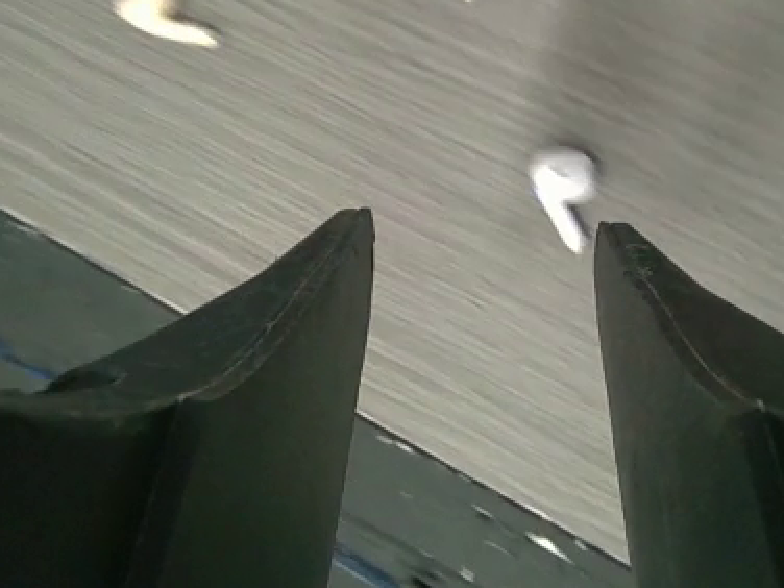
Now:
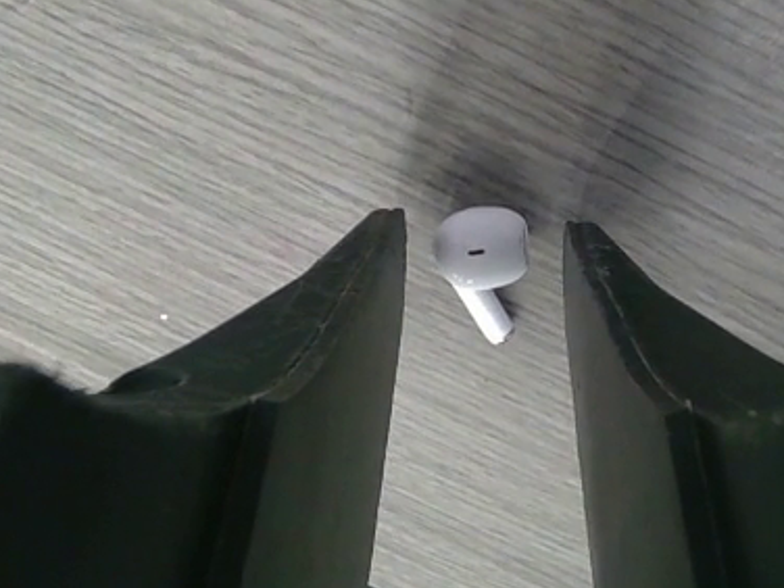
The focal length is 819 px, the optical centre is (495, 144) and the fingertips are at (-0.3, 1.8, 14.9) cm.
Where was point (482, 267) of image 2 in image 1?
[564, 185]
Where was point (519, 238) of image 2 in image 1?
[588, 171]
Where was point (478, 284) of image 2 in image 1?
[559, 203]
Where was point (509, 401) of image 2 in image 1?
[583, 303]
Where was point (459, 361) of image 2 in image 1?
[549, 272]
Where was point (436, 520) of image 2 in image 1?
[534, 414]
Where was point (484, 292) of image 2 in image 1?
[565, 209]
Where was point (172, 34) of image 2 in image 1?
[384, 56]
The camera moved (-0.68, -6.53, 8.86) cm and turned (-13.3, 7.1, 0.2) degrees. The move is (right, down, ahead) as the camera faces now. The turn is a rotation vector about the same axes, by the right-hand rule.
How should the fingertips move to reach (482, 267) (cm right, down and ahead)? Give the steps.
Match in image 1: (564, 185)
Lens distortion: small
Without the rotation = (564, 185) rotated by (13.3, -7.1, -0.2) degrees = (462, -7)
Parallax in y = -7 - 267 = -274 px
Pixels from centre = -7 - 144 = -151 px
Depth = (focal length · move down - pixels from centre · move ahead) / parallax = (819 · (-6.53) - (-151) · 8.86) / (-274) = (-5348.07 - (-1337.86)) / (-274) = -4010.21 / (-274) = 14.6 cm
Right of the camera = (x - centre x) · depth / focal length = (482 - 495) · 14.6 / 819 = -0.2 cm
Down from the camera = (y - centre y) · depth / focal length = (267 - 144) · 14.6 / 819 = 2.2 cm
From the fingertips = (right, down, depth) - fingertips = (-0.2, 2.2, 14.6) - (-0.3, 1.8, 14.9) = (0.1, 0.4, -0.3) cm
Between the fingers? yes
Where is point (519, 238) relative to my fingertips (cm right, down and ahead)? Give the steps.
Match in image 1: (588, 171)
Lens distortion: small
Without the rotation = (588, 171) rotated by (13.3, -7.1, -0.2) degrees = (486, -21)
Parallax in y = -21 - 238 = -259 px
Pixels from centre = -21 - 144 = -165 px
Depth = (focal length · move down - pixels from centre · move ahead) / parallax = (819 · (-6.53) - (-165) · 8.86) / (-259) = (-5348.07 - (-1461.9)) / (-259) = -3886.17 / (-259) = 15.0 cm
Right of the camera = (x - centre x) · depth / focal length = (519 - 495) · 15.0 / 819 = 0.4 cm
Down from the camera = (y - centre y) · depth / focal length = (238 - 144) · 15.0 / 819 = 1.7 cm
From the fingertips = (right, down, depth) - fingertips = (0.4, 1.7, 15.0) - (-0.3, 1.8, 14.9) = (0.7, -0.1, 0.1) cm
Between the fingers? yes
